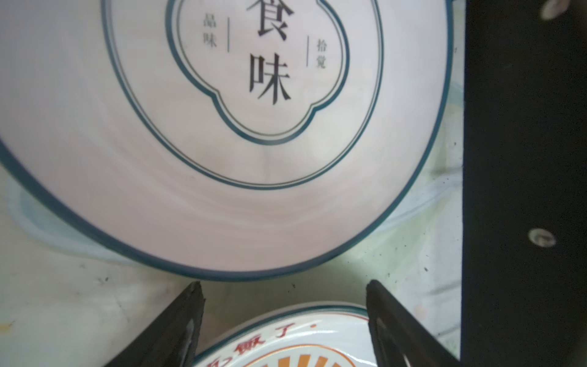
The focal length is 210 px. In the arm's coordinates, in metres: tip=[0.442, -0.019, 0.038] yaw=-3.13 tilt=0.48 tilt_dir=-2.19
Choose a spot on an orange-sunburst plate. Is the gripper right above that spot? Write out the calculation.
Orange-sunburst plate: pixel (286, 339)
Spot straight below the gripper: (273, 272)
Error right in the image ≈ 0.005 m
Error up in the image ≈ -0.032 m
Image right, in the arm's axes = (cos(yaw), sin(yaw)) = (cos(-3.13), sin(-3.13)) = (-1.000, -0.012)
Image up, in the arm's axes = (-sin(yaw), cos(yaw)) = (0.012, -1.000)
Move = error right · image right + error up · image up = 0.005 · (-1.000, -0.012) + (-0.032) · (0.012, -1.000) = (-0.005, 0.032) m
New position = tip + move = (0.442, -0.019) + (-0.005, 0.032) = (0.437, 0.013) m
Distance to move = √((-0.005)² + 0.032²) = 0.032 m
Lined up (within 0.02 m)? 0.032 ≥ 0.02, so no
